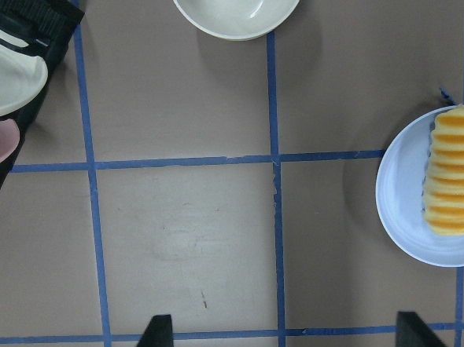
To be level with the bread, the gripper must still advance 27.5 centimeters.
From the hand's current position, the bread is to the right.
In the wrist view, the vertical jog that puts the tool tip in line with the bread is 2.9 centimeters up.
